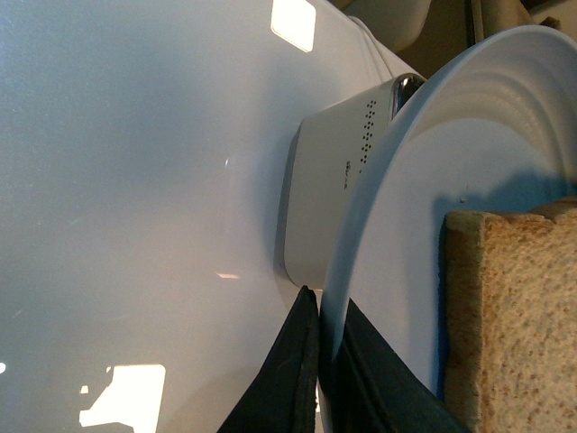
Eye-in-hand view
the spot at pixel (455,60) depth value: 0.101 m
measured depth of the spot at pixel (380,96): 0.397 m
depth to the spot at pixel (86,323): 0.343 m
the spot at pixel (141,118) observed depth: 0.395 m
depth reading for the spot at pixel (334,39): 0.610 m
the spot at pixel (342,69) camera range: 0.615 m
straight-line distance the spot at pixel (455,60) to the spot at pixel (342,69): 0.560 m
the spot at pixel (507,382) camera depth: 0.128 m
